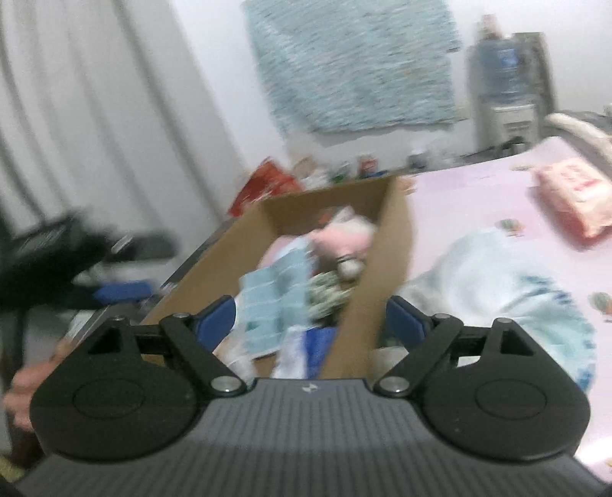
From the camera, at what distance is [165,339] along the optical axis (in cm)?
7.8

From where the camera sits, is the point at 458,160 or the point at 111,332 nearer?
the point at 111,332

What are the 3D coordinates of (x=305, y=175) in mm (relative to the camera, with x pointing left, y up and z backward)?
(49, 437, -1999)

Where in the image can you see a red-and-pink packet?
(574, 195)

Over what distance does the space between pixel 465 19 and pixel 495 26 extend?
0.641 feet

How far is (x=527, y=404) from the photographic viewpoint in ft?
0.131

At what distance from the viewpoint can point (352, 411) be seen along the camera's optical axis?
4.9cm

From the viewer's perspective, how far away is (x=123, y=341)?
0.222 feet

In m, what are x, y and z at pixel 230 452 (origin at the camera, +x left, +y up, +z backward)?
(0.014, -0.037, -0.037)

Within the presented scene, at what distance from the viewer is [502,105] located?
125.6 cm

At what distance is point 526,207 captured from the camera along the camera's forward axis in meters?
0.387

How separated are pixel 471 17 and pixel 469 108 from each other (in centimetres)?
62.5

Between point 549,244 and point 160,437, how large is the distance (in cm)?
45.8

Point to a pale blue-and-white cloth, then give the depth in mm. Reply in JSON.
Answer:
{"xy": [516, 298], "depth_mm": 187}

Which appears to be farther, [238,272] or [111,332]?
[238,272]

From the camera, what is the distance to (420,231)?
46.9 cm

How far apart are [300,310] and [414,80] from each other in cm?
168.6

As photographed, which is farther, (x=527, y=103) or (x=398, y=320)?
(x=527, y=103)

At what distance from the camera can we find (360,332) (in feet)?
0.827
